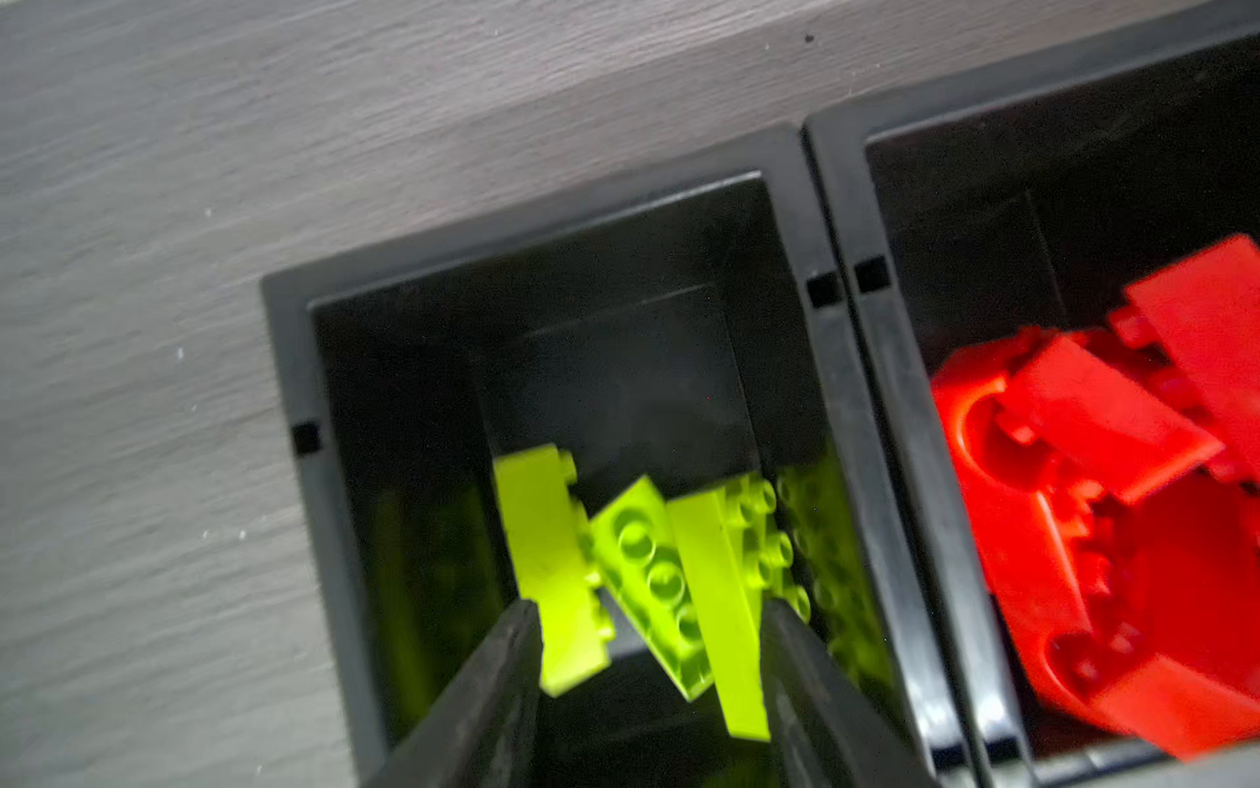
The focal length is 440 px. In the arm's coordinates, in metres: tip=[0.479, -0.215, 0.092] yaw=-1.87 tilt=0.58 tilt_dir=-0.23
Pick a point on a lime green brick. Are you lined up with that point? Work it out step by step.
Lime green brick: at (732, 548)
Going straight down, the gripper lands at: (647, 559)
Gap right in the image ~ 0.025 m
Gap up in the image ~ 0.008 m
Image right, in the arm's axes = (cos(yaw), sin(yaw)) = (cos(-1.87), sin(-1.87)) = (-0.295, -0.956)
Image up, in the arm's axes = (-sin(yaw), cos(yaw)) = (0.956, -0.295)
Move = gap right * image right + gap up * image up = 0.025 * (-0.295, -0.956) + 0.008 * (0.956, -0.295) = (0.000, -0.026) m
Target = tip + move = (0.479, -0.215) + (0.000, -0.026) = (0.479, -0.241) m
Distance to move = sqrt(0.000**2 + (-0.026)**2) = 0.026 m
Lined up (within 0.02 m)? 0.026 >= 0.02, so no
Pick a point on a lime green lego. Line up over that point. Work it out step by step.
Lime green lego: at (545, 518)
Going straight down, the gripper lands at: (647, 559)
Gap right in the image ~ -0.031 m
Gap up in the image ~ 0.015 m
Image right, in the arm's axes = (cos(yaw), sin(yaw)) = (cos(-1.87), sin(-1.87)) = (-0.295, -0.956)
Image up, in the arm's axes = (-sin(yaw), cos(yaw)) = (0.956, -0.295)
Move = gap right * image right + gap up * image up = -0.031 * (-0.295, -0.956) + 0.015 * (0.956, -0.295) = (0.023, 0.025) m
Target = tip + move = (0.479, -0.215) + (0.023, 0.025) = (0.502, -0.190) m
Distance to move = sqrt(0.023**2 + 0.025**2) = 0.034 m
Already lined up (within 0.02 m)? 0.034 >= 0.02, so no
